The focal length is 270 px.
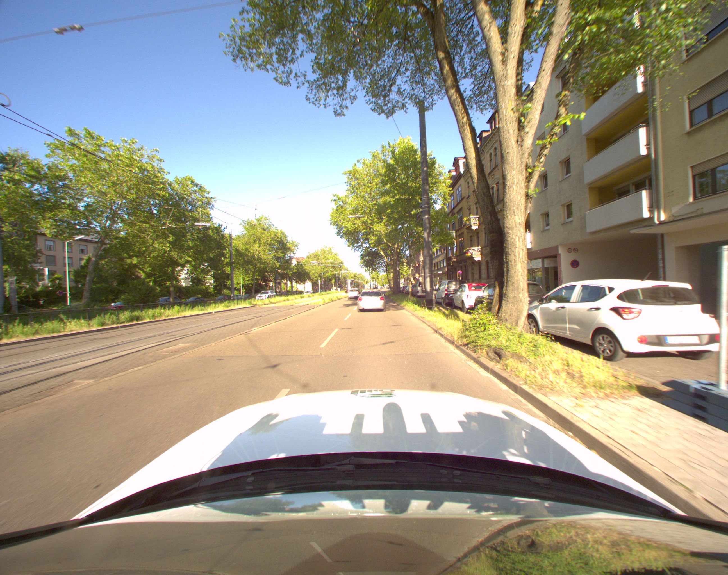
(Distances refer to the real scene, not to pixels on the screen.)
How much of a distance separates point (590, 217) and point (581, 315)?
43.6ft

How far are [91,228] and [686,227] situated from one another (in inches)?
1530

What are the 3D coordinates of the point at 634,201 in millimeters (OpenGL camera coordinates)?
(12229, 3828, -12556)

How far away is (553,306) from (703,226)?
935 centimetres

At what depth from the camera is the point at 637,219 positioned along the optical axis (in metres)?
12.8

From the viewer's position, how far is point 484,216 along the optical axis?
6.79 m

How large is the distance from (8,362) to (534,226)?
26890 mm

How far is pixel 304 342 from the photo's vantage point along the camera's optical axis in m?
7.89

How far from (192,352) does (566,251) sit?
21.4 meters

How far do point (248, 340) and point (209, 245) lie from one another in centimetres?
3349

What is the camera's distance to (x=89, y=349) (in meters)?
8.00

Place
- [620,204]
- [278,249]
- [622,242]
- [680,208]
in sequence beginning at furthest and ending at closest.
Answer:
[278,249], [622,242], [620,204], [680,208]

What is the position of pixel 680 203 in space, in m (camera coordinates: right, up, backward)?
(12.64, 3.31, -11.07)

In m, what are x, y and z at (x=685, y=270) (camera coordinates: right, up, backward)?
(13.08, 0.61, -11.28)

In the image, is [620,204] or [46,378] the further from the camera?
[620,204]

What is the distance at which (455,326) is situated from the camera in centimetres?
785

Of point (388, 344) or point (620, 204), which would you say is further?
point (620, 204)

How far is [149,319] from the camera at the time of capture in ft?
48.6

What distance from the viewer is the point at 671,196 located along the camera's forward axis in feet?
37.3

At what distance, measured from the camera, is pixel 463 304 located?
13744mm

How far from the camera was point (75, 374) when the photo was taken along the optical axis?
530 centimetres

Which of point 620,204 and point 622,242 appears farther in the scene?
point 622,242

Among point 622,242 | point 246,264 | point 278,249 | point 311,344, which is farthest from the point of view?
point 278,249
